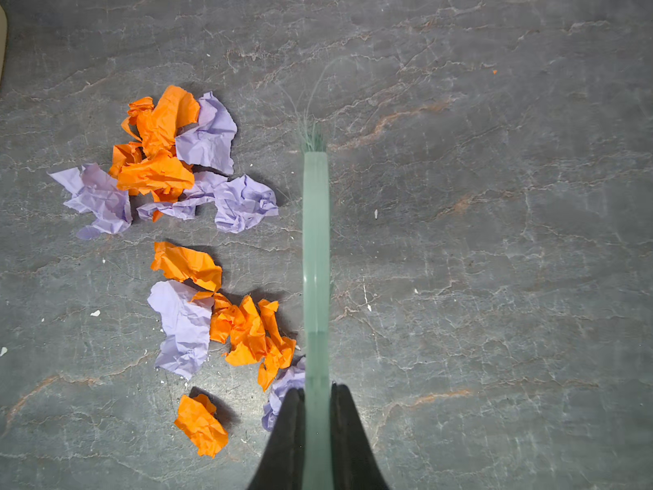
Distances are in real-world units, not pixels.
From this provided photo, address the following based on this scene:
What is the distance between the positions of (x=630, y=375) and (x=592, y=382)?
0.107ft

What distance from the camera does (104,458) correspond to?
0.909 feet

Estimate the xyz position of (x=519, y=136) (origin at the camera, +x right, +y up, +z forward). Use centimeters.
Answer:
(19.3, 10.2, 28.3)

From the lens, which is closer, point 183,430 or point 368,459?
point 368,459

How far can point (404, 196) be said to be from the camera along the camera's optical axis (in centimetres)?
28.4

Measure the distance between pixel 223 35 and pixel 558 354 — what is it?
0.469 m

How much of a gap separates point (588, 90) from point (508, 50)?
0.278 feet

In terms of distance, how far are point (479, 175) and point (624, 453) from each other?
0.860ft

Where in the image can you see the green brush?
[316,254]

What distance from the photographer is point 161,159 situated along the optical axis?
11.02 inches

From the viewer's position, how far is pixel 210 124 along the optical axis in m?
0.294

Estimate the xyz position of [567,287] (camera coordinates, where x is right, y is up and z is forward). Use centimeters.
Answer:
(22.6, -3.7, 26.8)

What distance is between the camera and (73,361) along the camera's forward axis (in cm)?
28.8

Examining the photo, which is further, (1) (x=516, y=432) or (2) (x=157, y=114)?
(2) (x=157, y=114)

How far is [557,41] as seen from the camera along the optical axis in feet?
0.951

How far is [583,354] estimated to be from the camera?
26.2 cm

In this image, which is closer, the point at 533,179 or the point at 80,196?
the point at 80,196

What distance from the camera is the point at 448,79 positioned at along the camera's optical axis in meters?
0.293

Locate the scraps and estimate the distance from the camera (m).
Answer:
(169, 170), 0.281 m
